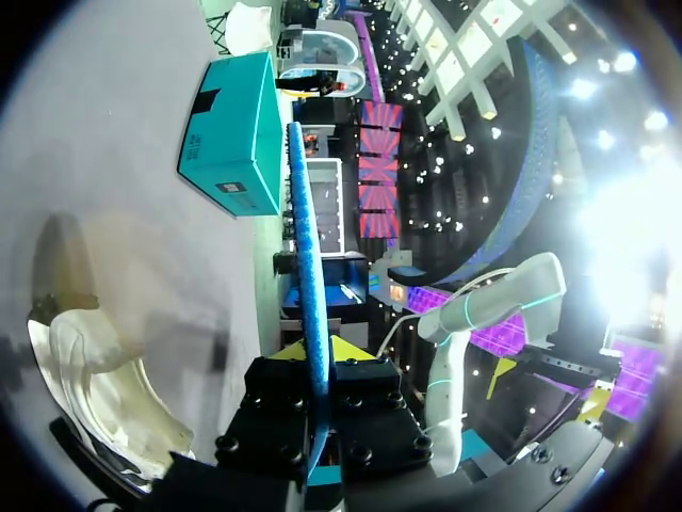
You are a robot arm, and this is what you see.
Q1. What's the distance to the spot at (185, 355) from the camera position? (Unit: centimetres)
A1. 30.9 cm.

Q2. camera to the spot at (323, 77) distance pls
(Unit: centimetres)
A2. 365.4 cm.

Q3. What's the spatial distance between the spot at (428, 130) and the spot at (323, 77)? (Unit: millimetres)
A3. 3553 mm.

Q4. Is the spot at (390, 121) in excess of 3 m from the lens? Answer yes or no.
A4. Yes.

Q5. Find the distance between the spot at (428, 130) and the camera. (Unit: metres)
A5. 5.510 m.

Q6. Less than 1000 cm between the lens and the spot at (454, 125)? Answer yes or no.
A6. Yes.

